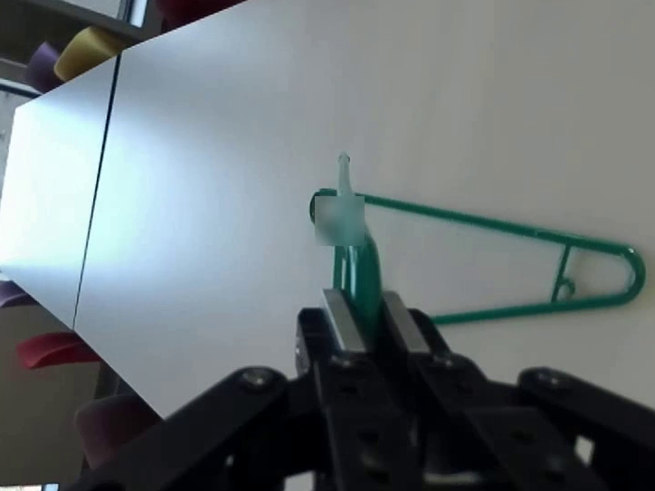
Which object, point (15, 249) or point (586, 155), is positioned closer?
point (586, 155)

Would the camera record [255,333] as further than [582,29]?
Yes

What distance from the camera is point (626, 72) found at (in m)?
0.52

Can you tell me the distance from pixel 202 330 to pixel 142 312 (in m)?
0.26

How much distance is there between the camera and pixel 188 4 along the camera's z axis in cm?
125.3

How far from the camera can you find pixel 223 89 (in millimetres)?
1062

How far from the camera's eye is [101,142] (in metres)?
1.59

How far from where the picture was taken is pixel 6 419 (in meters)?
3.23

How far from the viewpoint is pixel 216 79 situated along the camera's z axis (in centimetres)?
108.7

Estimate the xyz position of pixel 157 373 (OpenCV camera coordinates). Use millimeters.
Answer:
(-314, 239, 1113)

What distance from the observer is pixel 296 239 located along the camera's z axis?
82.8 centimetres

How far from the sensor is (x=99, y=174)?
157.7cm

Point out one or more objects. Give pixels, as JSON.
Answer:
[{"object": "green hanger", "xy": [363, 275]}]

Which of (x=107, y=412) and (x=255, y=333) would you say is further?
(x=107, y=412)

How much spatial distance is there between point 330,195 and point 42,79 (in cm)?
207.7

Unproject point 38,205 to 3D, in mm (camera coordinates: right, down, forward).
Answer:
(-1026, -143, 2087)

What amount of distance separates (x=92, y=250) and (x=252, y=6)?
2.635 feet

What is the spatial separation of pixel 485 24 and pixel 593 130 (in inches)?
6.72
